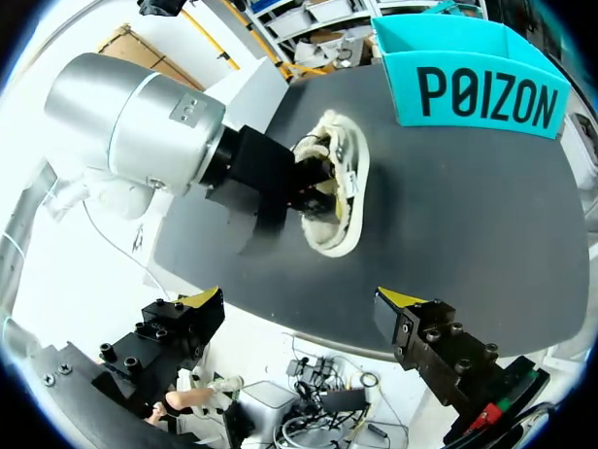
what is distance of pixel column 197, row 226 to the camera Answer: 51.6 cm
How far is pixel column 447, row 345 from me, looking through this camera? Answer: 4.7 cm
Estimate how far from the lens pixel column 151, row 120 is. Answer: 10.1 cm
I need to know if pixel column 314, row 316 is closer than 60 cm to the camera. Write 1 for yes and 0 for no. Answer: 1
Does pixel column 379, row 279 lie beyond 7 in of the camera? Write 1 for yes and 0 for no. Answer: 1
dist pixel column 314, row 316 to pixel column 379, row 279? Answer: 10.8 cm
